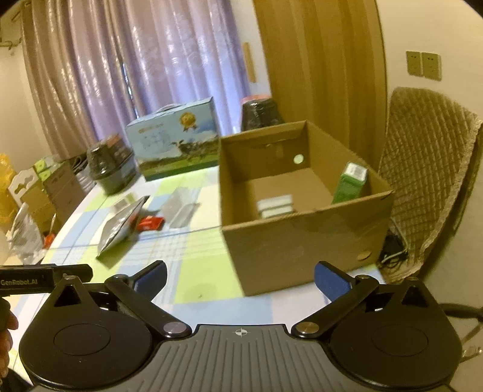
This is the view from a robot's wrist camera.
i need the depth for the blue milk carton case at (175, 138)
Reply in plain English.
Close to 24.4 inches.
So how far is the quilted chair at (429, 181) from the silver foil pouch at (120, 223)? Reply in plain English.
The distance is about 33.6 inches.
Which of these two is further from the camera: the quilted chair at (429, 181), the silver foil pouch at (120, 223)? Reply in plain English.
The quilted chair lies farther out.
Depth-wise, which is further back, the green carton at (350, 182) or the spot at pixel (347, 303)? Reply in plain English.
Looks like the green carton at (350, 182).
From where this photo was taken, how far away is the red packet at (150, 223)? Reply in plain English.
I'd estimate 18.7 inches.
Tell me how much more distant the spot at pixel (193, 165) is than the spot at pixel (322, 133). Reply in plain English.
My estimate is 10.3 inches.
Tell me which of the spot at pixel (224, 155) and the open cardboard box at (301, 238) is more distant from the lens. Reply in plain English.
The farther one is the spot at pixel (224, 155).
